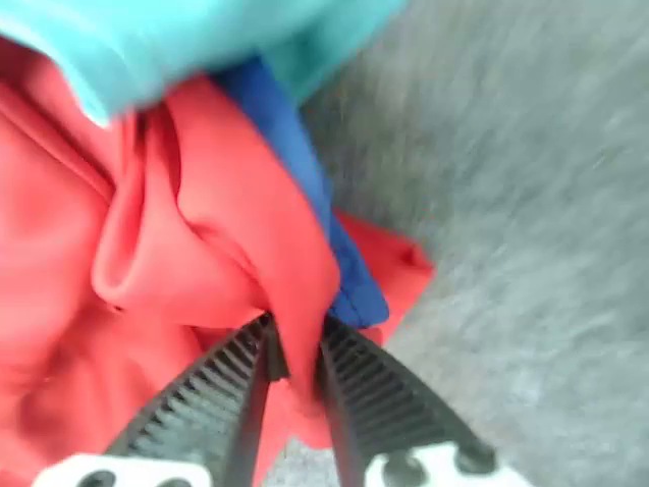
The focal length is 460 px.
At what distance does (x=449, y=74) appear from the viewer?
0.173 meters

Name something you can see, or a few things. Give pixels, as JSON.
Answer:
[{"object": "red shirt", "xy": [152, 294]}, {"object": "blue shirt", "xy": [305, 172]}]

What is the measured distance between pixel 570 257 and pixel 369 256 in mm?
78

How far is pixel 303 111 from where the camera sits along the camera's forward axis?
0.185 metres

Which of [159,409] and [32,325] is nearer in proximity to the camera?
[159,409]

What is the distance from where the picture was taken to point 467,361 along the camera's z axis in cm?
19.2

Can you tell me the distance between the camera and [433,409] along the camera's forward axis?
8.9cm

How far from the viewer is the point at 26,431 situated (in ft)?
0.496

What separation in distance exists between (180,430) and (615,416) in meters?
0.178

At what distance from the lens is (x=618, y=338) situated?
179mm

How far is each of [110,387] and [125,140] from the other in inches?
3.39

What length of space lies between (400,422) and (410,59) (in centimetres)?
13.6

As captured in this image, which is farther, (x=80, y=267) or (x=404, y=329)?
(x=404, y=329)

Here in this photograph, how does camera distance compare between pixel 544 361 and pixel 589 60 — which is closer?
pixel 589 60

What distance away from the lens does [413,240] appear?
187 millimetres

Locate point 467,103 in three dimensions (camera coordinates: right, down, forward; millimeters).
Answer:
(54, -53, 174)

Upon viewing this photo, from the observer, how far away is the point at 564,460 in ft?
0.622

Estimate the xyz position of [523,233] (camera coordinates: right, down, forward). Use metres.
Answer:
(0.077, -0.004, 0.179)
